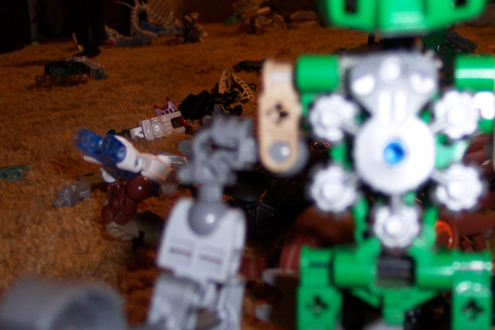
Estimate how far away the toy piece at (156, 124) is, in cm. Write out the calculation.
Opposite edges: (131, 137), (178, 109)
Physical size ~ 3.9 cm
Size in pixels = sqrt((178 - 131)**2 + (137 - 109)**2) = 55 px
Focal length ~ 820 px
Depth = focal length * physical size / size in pixels = 820 * 3.9 / 55 = 58.1 cm
